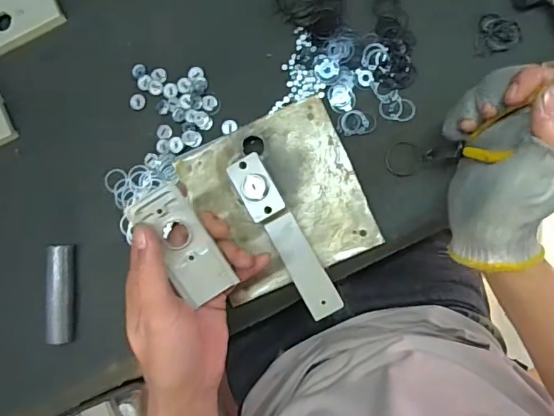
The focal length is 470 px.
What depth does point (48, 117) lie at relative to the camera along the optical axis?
1.559 feet

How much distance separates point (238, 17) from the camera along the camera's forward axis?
0.46m

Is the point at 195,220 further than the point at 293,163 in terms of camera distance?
No

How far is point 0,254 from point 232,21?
340mm

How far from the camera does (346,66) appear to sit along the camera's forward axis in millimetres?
444

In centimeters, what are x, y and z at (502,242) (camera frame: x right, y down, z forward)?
(15.7, 2.4, 32.8)

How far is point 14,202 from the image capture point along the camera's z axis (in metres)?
0.50

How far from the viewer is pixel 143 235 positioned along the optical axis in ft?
1.10

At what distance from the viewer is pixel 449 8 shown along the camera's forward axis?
441 millimetres

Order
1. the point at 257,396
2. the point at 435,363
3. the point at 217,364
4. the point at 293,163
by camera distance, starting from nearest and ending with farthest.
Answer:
the point at 217,364 < the point at 293,163 < the point at 435,363 < the point at 257,396

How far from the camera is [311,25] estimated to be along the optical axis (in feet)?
1.47

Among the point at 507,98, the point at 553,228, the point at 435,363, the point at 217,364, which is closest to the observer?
the point at 507,98

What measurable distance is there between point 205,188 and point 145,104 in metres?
0.11

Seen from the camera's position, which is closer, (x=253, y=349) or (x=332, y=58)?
(x=332, y=58)

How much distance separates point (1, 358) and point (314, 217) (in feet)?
1.18

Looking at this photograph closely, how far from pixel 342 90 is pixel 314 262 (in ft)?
0.54

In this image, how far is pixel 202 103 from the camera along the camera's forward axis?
0.46 metres

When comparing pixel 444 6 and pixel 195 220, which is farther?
pixel 444 6

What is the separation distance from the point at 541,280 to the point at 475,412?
0.16 meters

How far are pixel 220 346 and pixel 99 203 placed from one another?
0.21 metres

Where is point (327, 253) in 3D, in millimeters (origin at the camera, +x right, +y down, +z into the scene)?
(46, 41, 427)

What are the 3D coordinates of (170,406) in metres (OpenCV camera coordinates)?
(-0.076, 0.142, 0.336)

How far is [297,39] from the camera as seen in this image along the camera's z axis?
45.2 cm
